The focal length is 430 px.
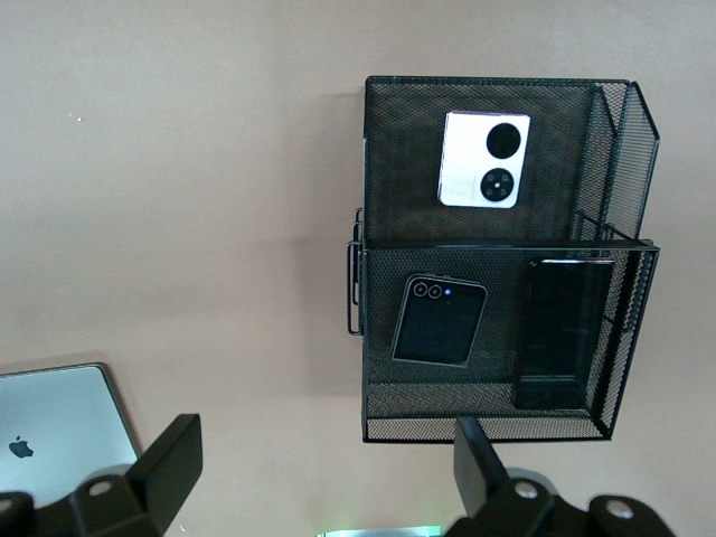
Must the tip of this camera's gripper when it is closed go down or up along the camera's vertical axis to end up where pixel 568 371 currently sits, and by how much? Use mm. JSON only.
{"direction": "down", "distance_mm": 38}

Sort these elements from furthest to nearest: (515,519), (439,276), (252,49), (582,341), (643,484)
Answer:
(643,484) > (252,49) > (582,341) > (439,276) > (515,519)

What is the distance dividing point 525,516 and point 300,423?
54.0 cm

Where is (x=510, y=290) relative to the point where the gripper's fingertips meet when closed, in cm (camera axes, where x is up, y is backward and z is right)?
(4.2, -22.4, 14.5)

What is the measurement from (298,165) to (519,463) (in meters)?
0.519

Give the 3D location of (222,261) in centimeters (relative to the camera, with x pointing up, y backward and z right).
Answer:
(1.1, -51.5, -16.5)

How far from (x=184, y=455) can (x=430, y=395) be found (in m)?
0.371

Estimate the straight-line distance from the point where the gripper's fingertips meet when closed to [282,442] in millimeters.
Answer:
491

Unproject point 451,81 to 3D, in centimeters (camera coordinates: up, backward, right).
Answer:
(18.6, -42.2, 8.9)

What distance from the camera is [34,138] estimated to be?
1.527 feet

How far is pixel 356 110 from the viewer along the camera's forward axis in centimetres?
45.9

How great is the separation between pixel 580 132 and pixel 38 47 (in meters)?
0.571

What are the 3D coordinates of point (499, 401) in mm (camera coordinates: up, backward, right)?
(-140, -461, 148)

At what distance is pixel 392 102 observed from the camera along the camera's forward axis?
454 mm

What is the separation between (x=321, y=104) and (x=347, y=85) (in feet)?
0.109

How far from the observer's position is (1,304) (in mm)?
532

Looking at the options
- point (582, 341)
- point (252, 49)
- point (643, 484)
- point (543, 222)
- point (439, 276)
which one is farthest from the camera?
point (643, 484)

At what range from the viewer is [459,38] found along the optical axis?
0.436m

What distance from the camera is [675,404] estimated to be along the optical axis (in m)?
0.587

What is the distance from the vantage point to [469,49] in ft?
1.442

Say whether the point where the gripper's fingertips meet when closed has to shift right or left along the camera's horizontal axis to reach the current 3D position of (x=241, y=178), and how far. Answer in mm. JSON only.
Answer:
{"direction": "left", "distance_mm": 123}

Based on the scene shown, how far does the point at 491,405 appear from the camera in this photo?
45.8 cm

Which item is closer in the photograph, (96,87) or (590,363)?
(590,363)

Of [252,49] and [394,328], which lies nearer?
[394,328]

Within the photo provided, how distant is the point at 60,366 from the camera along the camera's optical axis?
0.563 metres

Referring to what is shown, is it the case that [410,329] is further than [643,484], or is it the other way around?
[643,484]

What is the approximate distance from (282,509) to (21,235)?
0.513 metres
